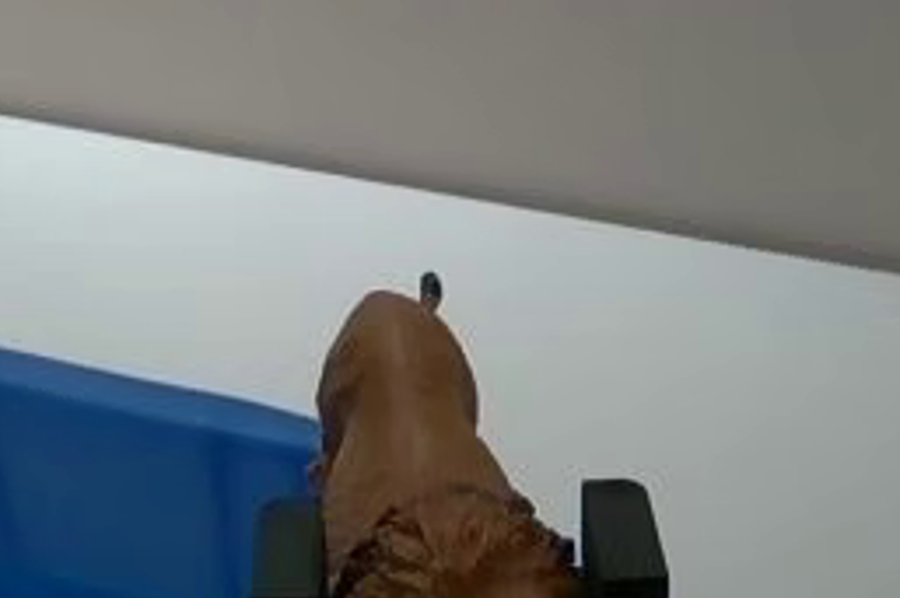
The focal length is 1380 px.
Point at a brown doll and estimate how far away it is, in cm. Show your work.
Pixel: (414, 442)
Endpoints: (328, 569), (561, 543)
Span in the image = sqrt((561 - 328)**2 + (569 - 543)**2) = 234 px
Physical span ~ 2.6 cm
Depth = focal length * physical span / span in the image = 1380 * 2.6 / 234 = 15.3 cm
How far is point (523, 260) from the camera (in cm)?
55.0
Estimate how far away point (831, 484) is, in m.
0.434
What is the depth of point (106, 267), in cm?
55.3
